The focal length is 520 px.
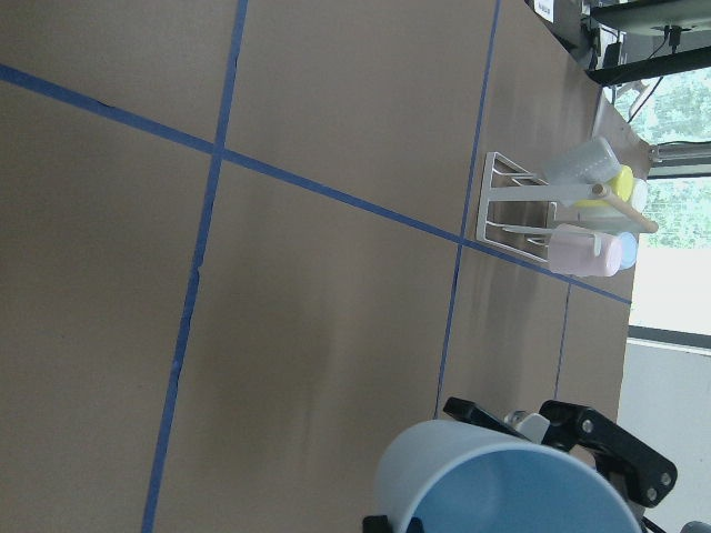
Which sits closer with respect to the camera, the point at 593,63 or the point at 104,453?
the point at 104,453

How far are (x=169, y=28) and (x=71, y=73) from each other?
8.8 cm

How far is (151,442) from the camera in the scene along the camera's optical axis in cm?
42.0

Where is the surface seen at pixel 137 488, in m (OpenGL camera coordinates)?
(-0.175, -0.175, -0.413)

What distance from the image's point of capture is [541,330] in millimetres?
932

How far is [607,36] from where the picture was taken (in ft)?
4.061

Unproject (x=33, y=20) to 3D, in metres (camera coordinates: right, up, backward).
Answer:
(-0.215, 0.166, -0.342)

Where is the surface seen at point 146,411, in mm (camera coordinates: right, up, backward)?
(-169, -114, -415)

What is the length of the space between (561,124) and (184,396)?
2.650 ft

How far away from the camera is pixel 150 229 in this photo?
1.338ft

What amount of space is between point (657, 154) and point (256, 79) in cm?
120.6

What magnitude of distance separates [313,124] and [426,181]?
0.194 meters

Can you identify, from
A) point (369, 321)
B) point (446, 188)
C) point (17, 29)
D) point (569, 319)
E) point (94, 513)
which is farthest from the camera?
point (569, 319)

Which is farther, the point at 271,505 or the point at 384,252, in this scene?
the point at 384,252

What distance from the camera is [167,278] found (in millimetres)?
420

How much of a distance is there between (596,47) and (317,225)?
974 mm

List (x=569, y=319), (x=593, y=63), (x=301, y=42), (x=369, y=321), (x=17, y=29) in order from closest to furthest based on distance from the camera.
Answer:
(x=17, y=29) < (x=301, y=42) < (x=369, y=321) < (x=569, y=319) < (x=593, y=63)

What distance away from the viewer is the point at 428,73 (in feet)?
2.124

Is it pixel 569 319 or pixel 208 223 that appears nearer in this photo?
pixel 208 223

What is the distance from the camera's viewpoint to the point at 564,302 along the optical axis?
0.998 metres

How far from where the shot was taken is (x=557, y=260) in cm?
74.5

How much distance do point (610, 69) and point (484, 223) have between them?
66.3cm

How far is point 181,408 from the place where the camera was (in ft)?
1.435
